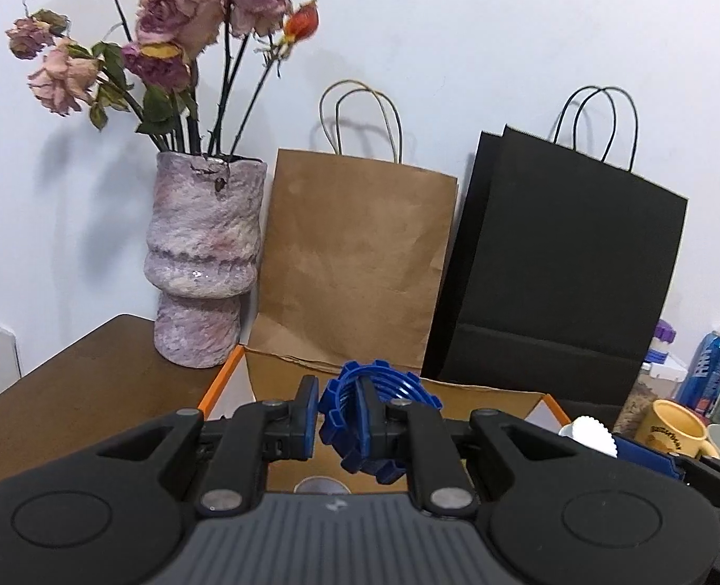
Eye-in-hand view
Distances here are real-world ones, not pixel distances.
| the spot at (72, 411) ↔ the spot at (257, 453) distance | 342 millimetres |
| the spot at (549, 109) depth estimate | 415 millimetres |
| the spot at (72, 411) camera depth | 289 millimetres |
